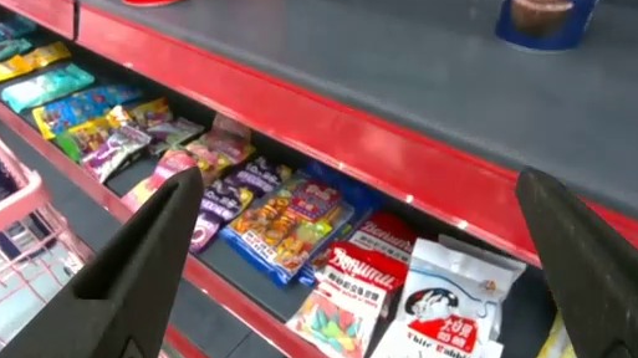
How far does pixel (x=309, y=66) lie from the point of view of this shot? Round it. Approx. 28 centimeters
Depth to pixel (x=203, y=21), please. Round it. Approx. 36 centimeters
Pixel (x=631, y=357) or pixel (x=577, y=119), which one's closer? Pixel (x=631, y=357)
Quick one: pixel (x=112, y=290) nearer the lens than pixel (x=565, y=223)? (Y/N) Y
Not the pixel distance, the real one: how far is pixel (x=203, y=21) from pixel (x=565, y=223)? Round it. Approx. 34 centimeters
